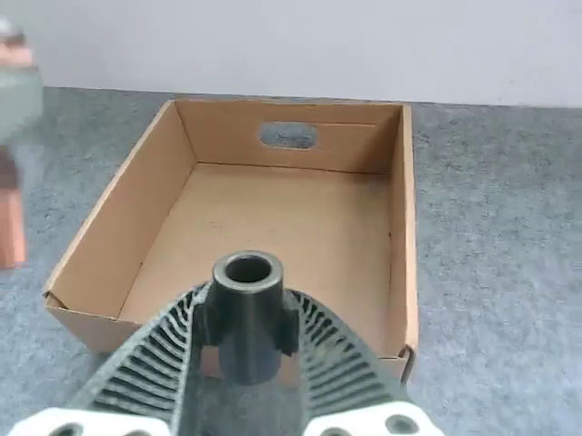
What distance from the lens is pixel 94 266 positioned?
0.797 ft

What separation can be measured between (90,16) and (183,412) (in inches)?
19.22

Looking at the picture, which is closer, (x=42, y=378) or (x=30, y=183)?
(x=42, y=378)

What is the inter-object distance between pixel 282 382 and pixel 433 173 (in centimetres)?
20.8

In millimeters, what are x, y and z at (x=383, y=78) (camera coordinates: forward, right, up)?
(428, 90, 145)

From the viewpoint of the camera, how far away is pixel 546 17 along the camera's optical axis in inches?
14.18

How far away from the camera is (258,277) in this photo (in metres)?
0.117

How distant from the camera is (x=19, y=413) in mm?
230

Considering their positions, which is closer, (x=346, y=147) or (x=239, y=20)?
(x=346, y=147)

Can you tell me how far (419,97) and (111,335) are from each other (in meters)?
0.363

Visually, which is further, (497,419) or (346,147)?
(346,147)

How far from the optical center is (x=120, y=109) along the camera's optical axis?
43.0 centimetres

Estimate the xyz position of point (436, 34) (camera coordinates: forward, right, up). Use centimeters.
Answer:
(38.9, 13.1, 17.3)

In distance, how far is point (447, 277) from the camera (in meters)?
0.270

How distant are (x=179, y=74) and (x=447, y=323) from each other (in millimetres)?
391

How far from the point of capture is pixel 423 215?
30.9cm

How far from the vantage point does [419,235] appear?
29.6 cm

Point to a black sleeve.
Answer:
(247, 300)
